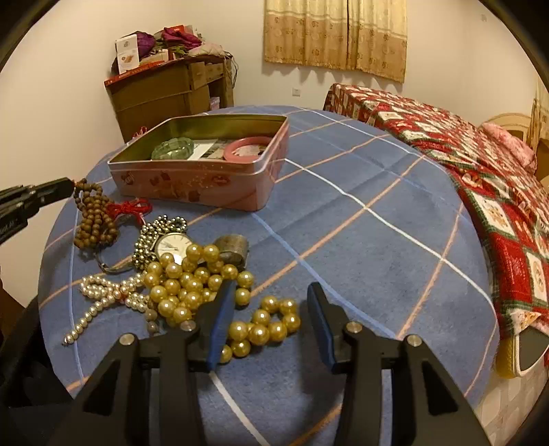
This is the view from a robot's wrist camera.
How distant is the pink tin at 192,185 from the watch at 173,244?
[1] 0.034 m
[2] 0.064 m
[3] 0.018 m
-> [2] 0.064 m
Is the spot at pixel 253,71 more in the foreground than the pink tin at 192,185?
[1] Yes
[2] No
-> [2] No
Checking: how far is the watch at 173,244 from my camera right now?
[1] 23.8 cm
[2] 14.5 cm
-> [2] 14.5 cm
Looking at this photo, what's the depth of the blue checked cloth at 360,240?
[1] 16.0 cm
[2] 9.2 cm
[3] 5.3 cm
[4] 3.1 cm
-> [1] 16.0 cm
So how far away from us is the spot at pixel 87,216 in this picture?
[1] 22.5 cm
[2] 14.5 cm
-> [2] 14.5 cm
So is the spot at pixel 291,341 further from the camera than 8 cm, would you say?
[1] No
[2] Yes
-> [2] Yes
